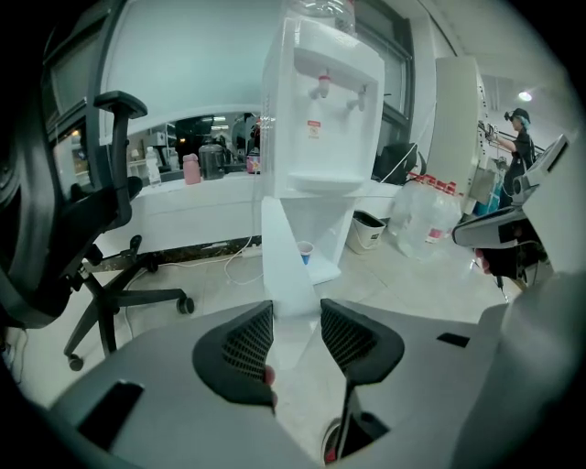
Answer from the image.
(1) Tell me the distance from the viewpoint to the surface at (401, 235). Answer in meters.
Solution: The estimated depth of the surface at (401, 235) from the camera is 0.811m.
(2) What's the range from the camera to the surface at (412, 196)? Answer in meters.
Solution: The surface at (412, 196) sits 0.751m from the camera.
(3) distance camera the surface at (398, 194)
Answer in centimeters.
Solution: From the viewpoint of this photo, the surface at (398, 194) is 91.4cm away.
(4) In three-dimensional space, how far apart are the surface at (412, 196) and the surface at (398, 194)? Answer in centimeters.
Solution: The surface at (412, 196) and the surface at (398, 194) are 17.3cm apart.
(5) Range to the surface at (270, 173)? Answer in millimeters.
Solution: The camera is separated from the surface at (270, 173) by 313mm.
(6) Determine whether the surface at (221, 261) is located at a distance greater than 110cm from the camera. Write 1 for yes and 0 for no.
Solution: 0
